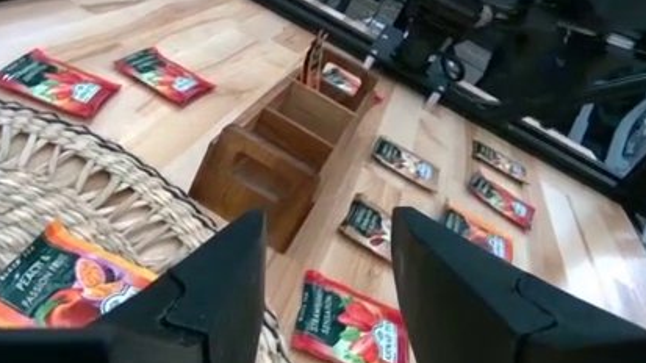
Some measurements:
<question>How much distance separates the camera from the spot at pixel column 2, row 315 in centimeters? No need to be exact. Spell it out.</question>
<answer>twenty-one centimetres</answer>
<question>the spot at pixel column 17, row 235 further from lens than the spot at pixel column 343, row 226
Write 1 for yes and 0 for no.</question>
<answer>0</answer>
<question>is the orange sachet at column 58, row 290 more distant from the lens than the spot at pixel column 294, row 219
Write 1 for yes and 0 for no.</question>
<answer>0</answer>
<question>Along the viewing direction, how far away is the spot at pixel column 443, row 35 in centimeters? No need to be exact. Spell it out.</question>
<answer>seventy centimetres</answer>
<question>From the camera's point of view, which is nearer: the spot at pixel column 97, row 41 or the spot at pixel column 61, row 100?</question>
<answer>the spot at pixel column 61, row 100</answer>
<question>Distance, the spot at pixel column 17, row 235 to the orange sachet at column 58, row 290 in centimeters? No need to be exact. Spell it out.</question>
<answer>four centimetres</answer>
